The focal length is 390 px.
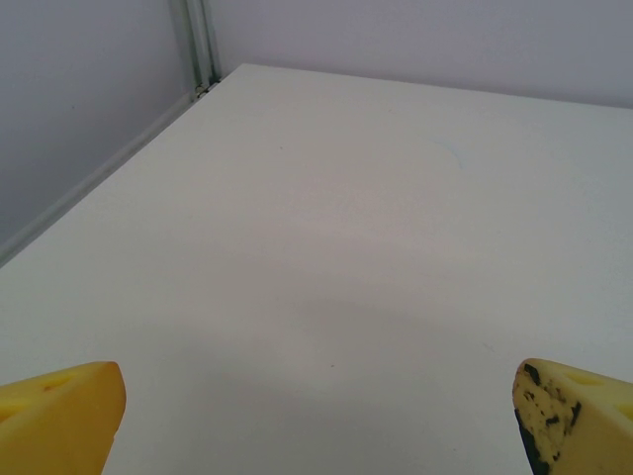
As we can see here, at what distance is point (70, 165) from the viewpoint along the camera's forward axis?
32.6cm

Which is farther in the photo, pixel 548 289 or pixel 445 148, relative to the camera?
pixel 445 148

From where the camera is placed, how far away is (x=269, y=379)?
0.596 feet

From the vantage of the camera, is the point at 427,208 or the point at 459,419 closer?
the point at 459,419

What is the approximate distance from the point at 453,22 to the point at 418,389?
335 millimetres

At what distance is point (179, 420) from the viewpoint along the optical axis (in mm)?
169

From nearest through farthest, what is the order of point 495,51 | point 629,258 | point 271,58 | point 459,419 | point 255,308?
1. point 459,419
2. point 255,308
3. point 629,258
4. point 495,51
5. point 271,58

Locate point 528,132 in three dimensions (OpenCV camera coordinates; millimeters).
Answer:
(195, -95, 349)

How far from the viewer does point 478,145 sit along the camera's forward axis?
331 millimetres

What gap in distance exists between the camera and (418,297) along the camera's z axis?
0.709 feet

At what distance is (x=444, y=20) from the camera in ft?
1.178

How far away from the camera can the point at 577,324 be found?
0.665 ft

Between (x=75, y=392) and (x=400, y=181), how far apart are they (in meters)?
0.255

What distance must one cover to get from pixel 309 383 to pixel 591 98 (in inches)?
15.45

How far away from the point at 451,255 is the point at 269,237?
115 millimetres

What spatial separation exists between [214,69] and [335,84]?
0.146 m

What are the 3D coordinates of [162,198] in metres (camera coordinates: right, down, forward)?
(-0.110, -0.028, 0.282)

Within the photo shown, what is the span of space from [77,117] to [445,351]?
1.089 feet

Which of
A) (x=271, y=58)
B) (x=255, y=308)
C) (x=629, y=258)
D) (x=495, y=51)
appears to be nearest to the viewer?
(x=255, y=308)

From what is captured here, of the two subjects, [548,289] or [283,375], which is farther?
[548,289]

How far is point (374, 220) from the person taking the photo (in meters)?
0.263

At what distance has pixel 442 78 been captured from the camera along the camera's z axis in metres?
0.397

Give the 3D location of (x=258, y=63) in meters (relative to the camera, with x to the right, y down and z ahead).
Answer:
(-0.062, -0.198, 0.440)
